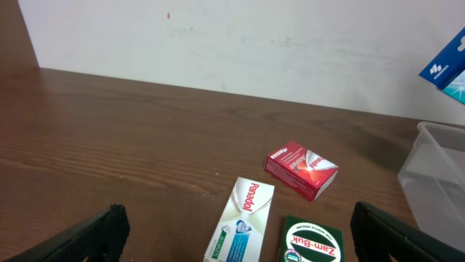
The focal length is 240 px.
- in the photo, does the container at pixel column 431, row 175 have to go down or up to get to the white Panadol box at pixel column 235, row 247?
= down
- Name the object, the small dark green cardboard box at pixel column 312, row 244 or the red Panadol box at pixel column 294, row 164, that is closer to the gripper's fingertips.
= small dark green cardboard box
- Is the robot's gripper left of the container at pixel column 431, row 175 in this frame?
= yes
- When the container at pixel column 431, row 175 is moved to the white Panadol box at pixel column 235, row 247, does it go right or left in the photo?
= left
- To reach the white Panadol box at pixel column 235, row 247, which is stationary, would the red Panadol box at pixel column 294, row 164 move closer to the camera or farther from the camera?
= closer
- In the direction the gripper is pointing, would moving 40 centimeters leave the fingertips short of the container at pixel column 431, row 175?
= no
